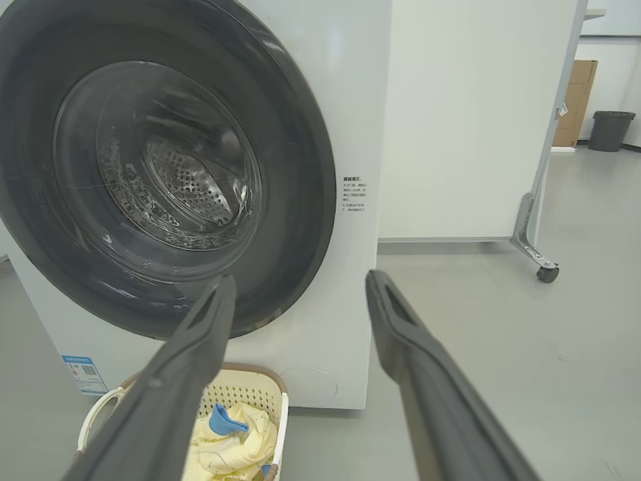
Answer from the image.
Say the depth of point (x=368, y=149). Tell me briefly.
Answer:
Point (x=368, y=149) has a depth from the camera of 39.5 centimeters.
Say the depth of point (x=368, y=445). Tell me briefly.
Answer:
Point (x=368, y=445) has a depth from the camera of 57.6 centimeters.
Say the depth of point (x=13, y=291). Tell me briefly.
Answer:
Point (x=13, y=291) has a depth from the camera of 101.3 centimeters.
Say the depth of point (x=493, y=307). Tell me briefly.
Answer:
Point (x=493, y=307) has a depth from the camera of 92.2 centimeters.
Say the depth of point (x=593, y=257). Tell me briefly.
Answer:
Point (x=593, y=257) has a depth from the camera of 114.1 centimeters.
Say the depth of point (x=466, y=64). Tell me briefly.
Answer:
Point (x=466, y=64) has a depth from the camera of 91.6 centimeters.
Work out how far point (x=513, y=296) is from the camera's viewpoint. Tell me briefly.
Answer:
Measured from the camera, point (x=513, y=296) is 96.5 centimeters away.
